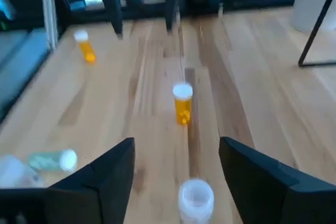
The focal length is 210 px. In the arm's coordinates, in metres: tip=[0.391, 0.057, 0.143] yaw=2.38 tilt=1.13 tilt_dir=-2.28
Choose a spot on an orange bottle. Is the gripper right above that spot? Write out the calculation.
Orange bottle: pixel (182, 103)
Where the gripper would land: (185, 204)
Gap right in the image ≈ 0.007 m
Gap up in the image ≈ 0.134 m
Image right, in the arm's axes = (cos(yaw), sin(yaw)) = (cos(2.38), sin(2.38)) = (-0.724, 0.690)
Image up, in the arm's axes = (-sin(yaw), cos(yaw)) = (-0.690, -0.724)
Move = gap right × image right + gap up × image up = 0.007 × (-0.724, 0.690) + 0.134 × (-0.690, -0.724) = (-0.098, -0.092) m
Target = tip + move = (0.391, 0.057) + (-0.098, -0.092) = (0.293, -0.035) m
Distance to move = √((-0.098)² + (-0.092)²) = 0.134 m
Lined up (within 0.02 m)? 0.134 ≥ 0.02, so no
